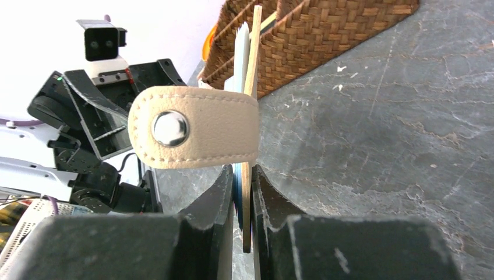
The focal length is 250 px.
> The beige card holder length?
At full length, the beige card holder measures close to 4.2 centimetres.
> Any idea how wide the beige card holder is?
For the beige card holder, the width is 2.4 centimetres.
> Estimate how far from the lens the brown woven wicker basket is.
The scene depth at the brown woven wicker basket is 25.4 centimetres.
